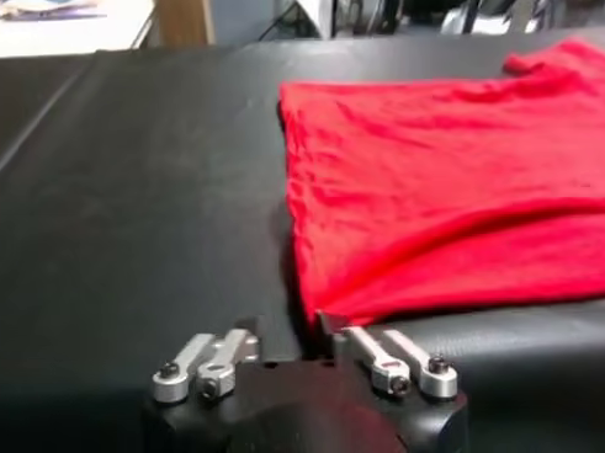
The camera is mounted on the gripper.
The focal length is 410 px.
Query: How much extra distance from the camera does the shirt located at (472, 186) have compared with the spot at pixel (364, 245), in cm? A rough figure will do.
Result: 6 cm.
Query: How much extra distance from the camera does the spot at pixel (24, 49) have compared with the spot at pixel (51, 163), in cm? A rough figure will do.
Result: 28 cm.
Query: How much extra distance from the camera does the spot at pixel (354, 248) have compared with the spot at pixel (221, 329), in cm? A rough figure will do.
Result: 4 cm.
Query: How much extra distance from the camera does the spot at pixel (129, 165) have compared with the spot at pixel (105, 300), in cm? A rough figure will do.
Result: 12 cm.
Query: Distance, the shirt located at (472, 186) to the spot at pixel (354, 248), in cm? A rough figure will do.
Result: 13 cm.
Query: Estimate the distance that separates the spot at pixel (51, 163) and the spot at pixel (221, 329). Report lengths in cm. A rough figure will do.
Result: 26 cm.
